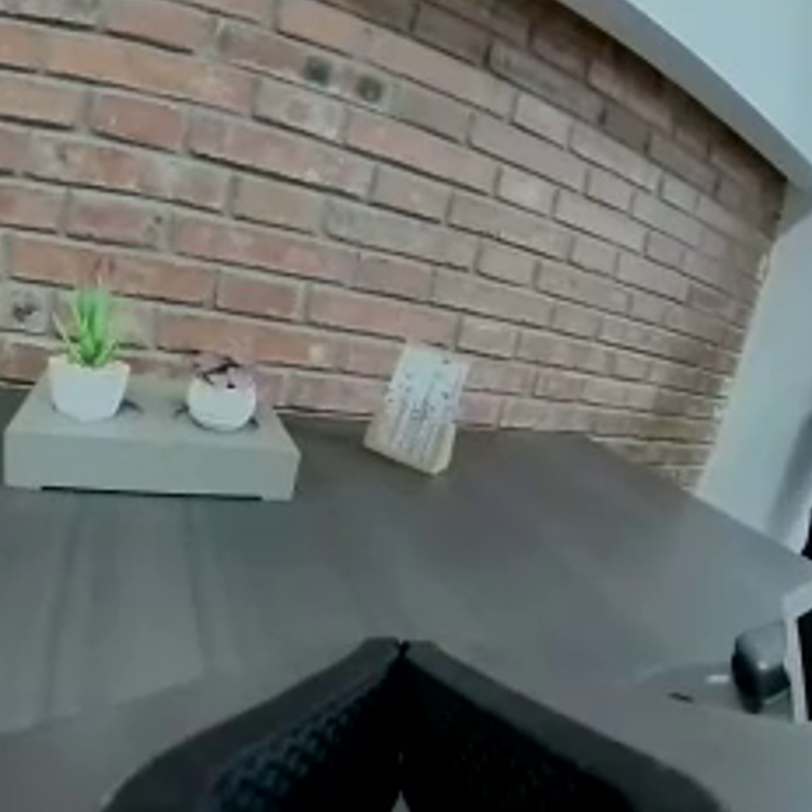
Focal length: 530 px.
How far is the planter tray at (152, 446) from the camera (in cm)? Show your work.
Actual span ≈ 23.5 cm
Edge pixels: (8, 428), (292, 442)
Apparent span = √((292 - 8)² + (442 - 428)²) = 284 px
Distance from the camera = focal length × actual span / apparent span = 530 × 23.5 / 284 = 43.9 cm
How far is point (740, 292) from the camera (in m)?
1.083
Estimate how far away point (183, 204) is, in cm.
57.5
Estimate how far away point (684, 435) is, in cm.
114.4
